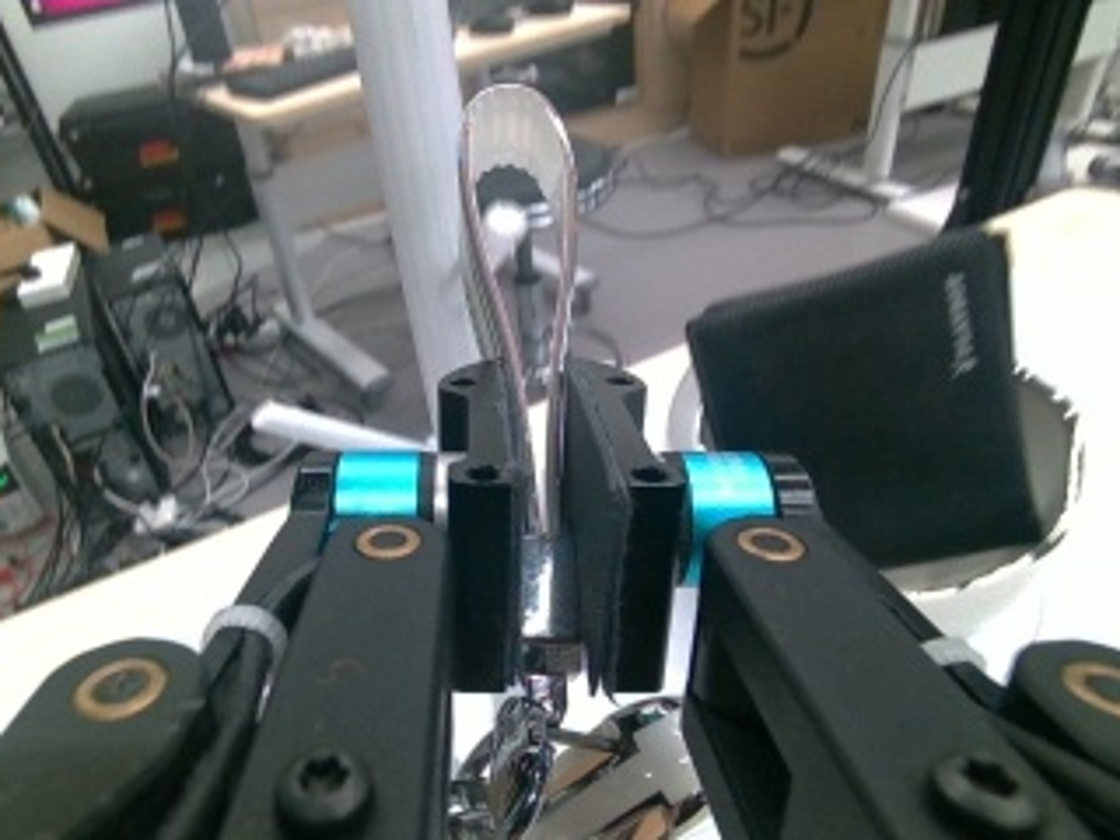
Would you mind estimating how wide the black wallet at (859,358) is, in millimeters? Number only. 96
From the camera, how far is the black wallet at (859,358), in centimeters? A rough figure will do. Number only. 25
